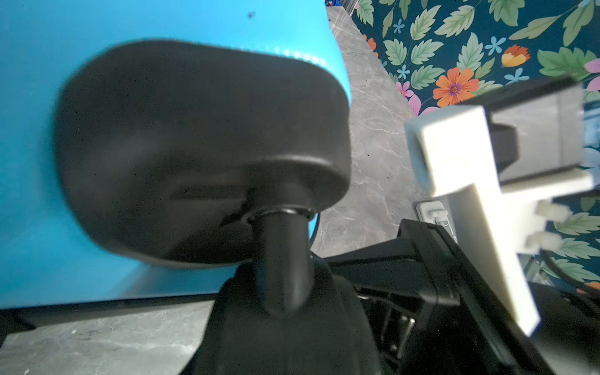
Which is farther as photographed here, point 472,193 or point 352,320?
point 472,193

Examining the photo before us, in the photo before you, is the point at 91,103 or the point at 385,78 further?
the point at 385,78

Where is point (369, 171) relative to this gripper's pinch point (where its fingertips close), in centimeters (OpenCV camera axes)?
(15.9, -8.3, 32.5)

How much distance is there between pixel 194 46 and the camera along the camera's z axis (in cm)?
4.9

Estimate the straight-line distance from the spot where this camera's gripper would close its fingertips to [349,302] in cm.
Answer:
4.5

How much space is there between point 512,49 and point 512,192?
50.4 centimetres

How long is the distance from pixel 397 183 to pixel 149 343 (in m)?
0.461

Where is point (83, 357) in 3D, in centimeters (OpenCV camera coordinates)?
(-21.1, 16.1, 21.1)

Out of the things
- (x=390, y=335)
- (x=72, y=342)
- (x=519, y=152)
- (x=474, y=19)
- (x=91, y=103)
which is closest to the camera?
(x=91, y=103)

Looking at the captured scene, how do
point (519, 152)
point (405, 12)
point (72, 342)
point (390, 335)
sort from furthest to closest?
1. point (405, 12)
2. point (72, 342)
3. point (390, 335)
4. point (519, 152)

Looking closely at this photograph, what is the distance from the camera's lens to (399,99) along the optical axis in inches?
21.14

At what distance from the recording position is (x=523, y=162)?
0.241ft

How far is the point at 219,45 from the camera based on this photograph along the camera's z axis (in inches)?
1.97

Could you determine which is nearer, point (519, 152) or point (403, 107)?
point (519, 152)

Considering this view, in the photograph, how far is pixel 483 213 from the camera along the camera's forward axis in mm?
77

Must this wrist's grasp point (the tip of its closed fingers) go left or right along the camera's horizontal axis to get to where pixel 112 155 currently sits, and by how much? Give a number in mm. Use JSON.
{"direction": "left", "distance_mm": 38}

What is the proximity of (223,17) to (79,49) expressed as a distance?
0.033 metres

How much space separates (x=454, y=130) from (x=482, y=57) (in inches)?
20.65

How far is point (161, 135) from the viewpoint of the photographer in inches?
1.79

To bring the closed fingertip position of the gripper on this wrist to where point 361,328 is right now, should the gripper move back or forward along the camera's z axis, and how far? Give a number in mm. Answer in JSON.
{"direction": "back", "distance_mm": 39}

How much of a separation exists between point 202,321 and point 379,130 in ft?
1.531

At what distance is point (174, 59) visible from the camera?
1.88 inches

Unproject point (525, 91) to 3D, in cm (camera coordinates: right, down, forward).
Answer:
(7.9, -3.1, 7.0)

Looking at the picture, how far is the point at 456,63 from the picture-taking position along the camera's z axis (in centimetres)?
44.7

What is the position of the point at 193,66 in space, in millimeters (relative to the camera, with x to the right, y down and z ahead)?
(-22, -27, 48)

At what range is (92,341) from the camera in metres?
0.217

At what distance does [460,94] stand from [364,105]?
0.208 meters
